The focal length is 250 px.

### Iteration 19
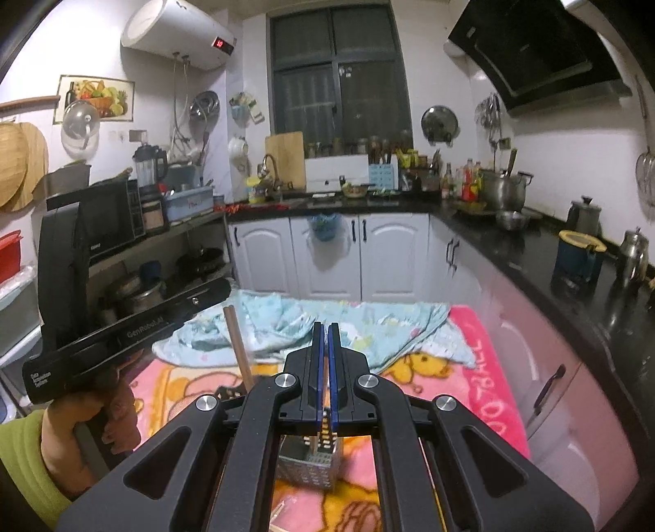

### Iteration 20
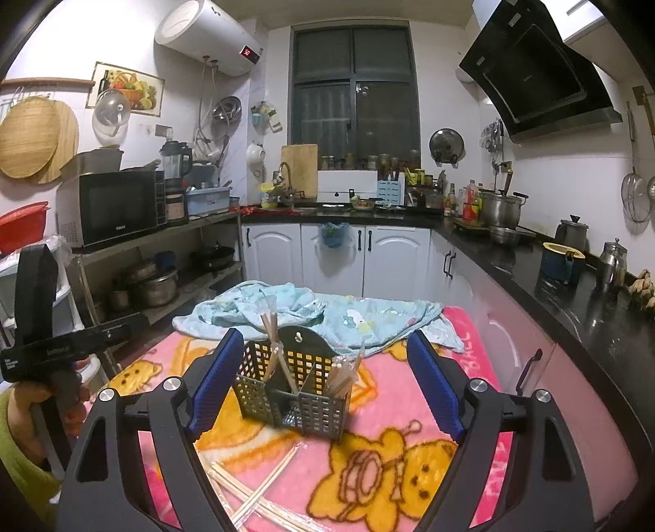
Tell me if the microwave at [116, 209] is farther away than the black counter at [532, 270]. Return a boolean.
true
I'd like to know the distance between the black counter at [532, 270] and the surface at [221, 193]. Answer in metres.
1.63 meters
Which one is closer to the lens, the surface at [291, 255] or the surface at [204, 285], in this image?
the surface at [204, 285]
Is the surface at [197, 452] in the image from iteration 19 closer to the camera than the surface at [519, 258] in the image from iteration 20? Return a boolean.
true
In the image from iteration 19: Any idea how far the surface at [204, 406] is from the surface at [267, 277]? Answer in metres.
1.61 meters
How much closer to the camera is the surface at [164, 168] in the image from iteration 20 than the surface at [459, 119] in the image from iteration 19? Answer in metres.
0.44 meters
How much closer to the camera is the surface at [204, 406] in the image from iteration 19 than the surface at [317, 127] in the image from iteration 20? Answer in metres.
1.99 meters
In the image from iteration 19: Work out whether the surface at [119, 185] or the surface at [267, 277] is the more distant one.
the surface at [267, 277]
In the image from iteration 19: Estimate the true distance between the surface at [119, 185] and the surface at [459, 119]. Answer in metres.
2.15 meters
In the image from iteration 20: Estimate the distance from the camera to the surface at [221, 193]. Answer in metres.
1.46 meters
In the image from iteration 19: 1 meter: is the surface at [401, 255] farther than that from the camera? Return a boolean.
true
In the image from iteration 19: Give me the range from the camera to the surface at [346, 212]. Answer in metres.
1.39 meters
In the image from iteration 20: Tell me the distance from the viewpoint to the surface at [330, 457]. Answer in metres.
0.29 meters
